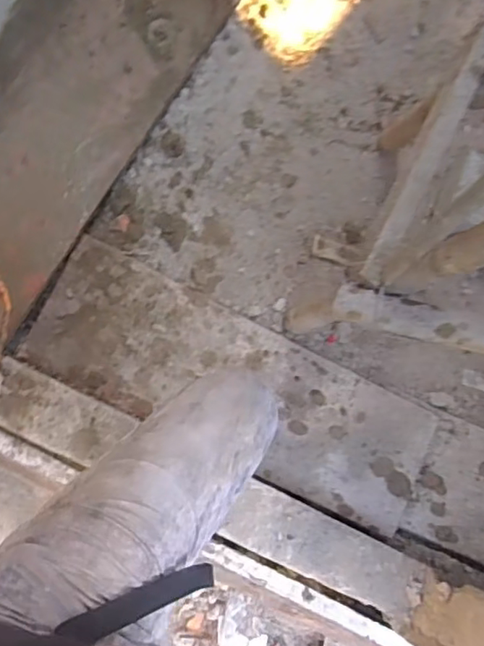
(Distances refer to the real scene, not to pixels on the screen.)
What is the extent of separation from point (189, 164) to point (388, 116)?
527mm

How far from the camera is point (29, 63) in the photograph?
1.256 m

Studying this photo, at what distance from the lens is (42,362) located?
47.73 inches

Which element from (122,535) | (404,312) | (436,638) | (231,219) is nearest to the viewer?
(122,535)

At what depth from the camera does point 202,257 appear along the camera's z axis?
1371 millimetres

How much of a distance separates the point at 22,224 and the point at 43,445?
0.473 m

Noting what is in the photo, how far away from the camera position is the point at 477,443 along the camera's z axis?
141.4cm

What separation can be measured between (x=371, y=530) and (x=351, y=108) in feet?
3.368

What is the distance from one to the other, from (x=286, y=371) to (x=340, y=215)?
407 mm

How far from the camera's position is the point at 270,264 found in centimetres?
141.4

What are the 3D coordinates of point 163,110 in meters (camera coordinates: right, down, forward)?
(-0.183, -0.487, 1.371)

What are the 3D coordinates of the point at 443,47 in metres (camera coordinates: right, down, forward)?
(0.509, -0.701, 1.606)

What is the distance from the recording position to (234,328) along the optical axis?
132.5 cm

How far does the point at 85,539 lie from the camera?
0.488m

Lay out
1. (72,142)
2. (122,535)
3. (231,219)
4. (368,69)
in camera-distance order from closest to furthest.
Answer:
(122,535) → (72,142) → (231,219) → (368,69)

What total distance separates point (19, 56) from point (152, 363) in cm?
71.4

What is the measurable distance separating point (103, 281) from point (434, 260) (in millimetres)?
696

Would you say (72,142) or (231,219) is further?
(231,219)

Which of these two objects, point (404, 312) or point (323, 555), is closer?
point (404, 312)

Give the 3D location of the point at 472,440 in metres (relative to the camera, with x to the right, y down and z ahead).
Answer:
(0.539, 0.281, 1.412)

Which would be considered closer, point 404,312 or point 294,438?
point 404,312

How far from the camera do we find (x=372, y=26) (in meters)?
1.607

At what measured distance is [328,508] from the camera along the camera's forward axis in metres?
1.295
